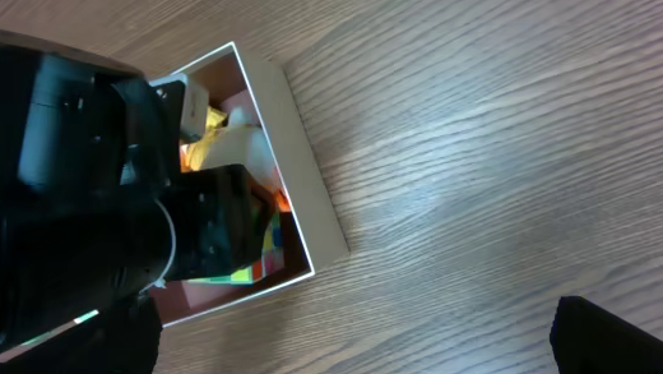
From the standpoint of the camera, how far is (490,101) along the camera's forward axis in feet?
1.146

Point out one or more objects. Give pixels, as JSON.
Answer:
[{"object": "cube", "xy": [268, 246]}]

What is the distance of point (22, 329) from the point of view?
0.498 feet

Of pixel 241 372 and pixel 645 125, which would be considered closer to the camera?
pixel 645 125

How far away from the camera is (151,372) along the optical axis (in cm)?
9.8

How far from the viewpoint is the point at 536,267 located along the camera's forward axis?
34.1cm

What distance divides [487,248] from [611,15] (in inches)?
8.49

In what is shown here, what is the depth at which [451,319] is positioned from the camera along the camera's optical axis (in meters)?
0.364

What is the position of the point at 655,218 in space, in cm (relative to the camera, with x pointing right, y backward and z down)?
(25.5, -31.2, 2.5)

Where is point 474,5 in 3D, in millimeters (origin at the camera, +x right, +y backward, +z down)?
(127, -352, -160)

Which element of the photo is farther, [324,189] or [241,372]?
[241,372]

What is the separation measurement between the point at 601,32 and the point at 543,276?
0.206 m

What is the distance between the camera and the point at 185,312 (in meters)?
0.436

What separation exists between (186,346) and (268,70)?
301mm

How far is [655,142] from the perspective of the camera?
31.0 cm

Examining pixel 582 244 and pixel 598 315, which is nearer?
pixel 598 315

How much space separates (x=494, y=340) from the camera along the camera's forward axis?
353 mm

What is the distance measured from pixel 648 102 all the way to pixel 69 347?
1.283ft
